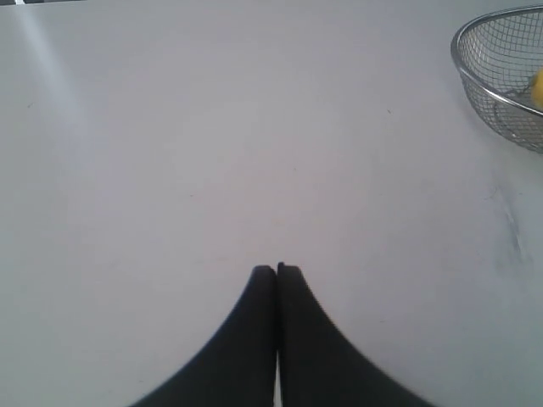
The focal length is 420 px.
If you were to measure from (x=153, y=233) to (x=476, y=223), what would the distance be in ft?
0.73

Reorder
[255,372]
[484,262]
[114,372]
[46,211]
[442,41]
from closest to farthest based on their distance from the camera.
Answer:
[255,372] < [114,372] < [484,262] < [46,211] < [442,41]

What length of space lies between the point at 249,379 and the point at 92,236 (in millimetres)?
255

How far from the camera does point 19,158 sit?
0.36m

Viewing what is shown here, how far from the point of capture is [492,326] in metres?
0.23

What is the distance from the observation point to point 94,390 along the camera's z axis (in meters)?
0.21

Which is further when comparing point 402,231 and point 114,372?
point 402,231

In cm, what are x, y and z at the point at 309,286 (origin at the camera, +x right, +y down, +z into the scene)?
(2.4, 6.2, 25.4)

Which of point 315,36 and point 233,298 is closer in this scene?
point 233,298

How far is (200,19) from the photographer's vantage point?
58.0 centimetres

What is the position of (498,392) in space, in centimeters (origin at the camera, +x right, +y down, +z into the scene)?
(11.1, 10.1, 20.6)

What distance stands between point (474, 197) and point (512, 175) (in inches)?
1.71

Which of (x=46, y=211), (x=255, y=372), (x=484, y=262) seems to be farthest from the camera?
(x=46, y=211)

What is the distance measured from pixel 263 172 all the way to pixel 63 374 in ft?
0.62

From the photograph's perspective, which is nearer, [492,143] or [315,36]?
[492,143]

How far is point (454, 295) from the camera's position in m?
0.25

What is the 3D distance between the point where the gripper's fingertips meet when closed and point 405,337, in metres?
0.14

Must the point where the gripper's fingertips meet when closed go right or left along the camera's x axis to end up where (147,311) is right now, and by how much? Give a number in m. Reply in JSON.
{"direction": "left", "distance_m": 0.073}

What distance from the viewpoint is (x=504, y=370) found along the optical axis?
0.21 meters

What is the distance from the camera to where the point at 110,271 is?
268 mm

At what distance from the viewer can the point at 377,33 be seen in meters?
0.52

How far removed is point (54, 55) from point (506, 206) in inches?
20.08

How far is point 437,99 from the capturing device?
40.2 cm

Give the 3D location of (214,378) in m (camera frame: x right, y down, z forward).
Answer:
(-0.009, 0.031, 0.067)

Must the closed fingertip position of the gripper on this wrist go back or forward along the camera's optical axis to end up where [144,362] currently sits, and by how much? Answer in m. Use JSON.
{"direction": "forward", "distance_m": 0.103}

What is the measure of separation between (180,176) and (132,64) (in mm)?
222

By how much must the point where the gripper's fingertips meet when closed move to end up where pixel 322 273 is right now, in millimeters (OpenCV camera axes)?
(31, 24, 141)
